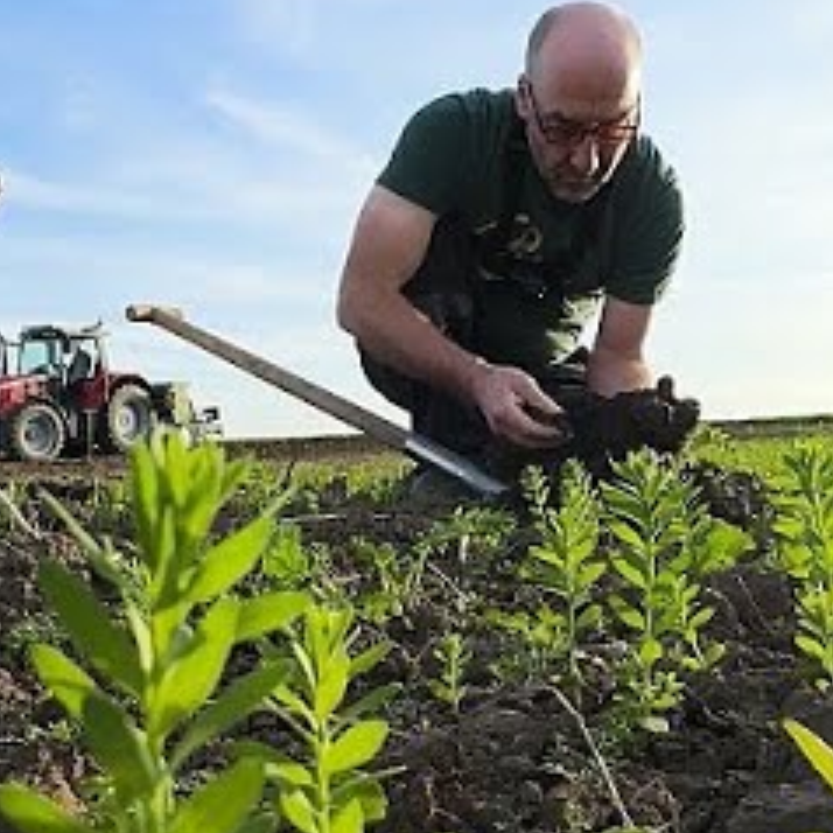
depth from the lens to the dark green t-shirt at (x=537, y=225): 2.003 m.
